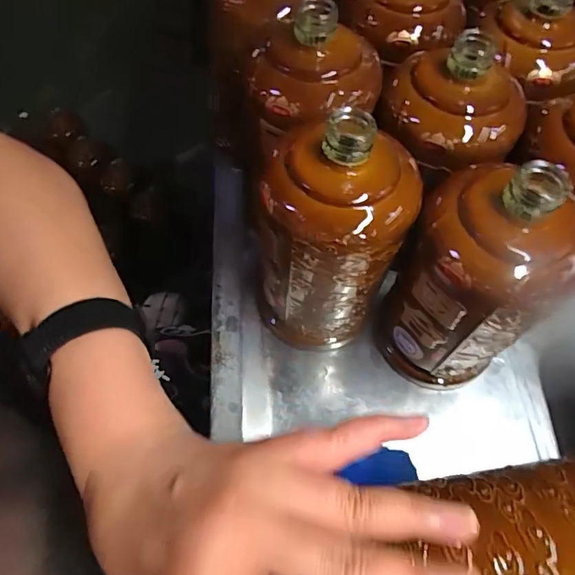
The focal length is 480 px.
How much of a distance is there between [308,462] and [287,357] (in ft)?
0.564

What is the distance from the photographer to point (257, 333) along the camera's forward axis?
38.0 cm

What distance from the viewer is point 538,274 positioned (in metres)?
0.243

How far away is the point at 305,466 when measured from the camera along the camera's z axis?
0.656ft

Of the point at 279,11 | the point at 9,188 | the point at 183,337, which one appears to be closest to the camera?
the point at 9,188

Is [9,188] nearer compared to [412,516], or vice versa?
[412,516]

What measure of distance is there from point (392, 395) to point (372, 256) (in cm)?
14.6

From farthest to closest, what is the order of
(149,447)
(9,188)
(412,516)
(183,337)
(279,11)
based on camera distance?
1. (183,337)
2. (279,11)
3. (9,188)
4. (149,447)
5. (412,516)

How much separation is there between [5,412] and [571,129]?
36.3cm

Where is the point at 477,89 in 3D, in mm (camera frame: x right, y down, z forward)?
(118, -123, 298)

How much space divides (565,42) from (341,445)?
321 millimetres

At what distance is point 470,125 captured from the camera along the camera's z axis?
29.5cm

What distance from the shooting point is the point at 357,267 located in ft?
0.885

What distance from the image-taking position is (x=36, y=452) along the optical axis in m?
0.266

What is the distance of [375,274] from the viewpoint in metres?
0.291

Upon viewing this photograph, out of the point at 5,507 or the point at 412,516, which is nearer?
the point at 412,516

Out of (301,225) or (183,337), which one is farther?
(183,337)

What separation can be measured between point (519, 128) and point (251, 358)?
0.243 meters

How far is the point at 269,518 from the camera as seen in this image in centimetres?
17.9

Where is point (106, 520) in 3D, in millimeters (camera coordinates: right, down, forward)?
(-75, 96, 198)

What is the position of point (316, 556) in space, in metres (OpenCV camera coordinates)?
(0.010, 0.097, 0.174)

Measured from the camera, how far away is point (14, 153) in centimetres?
31.0
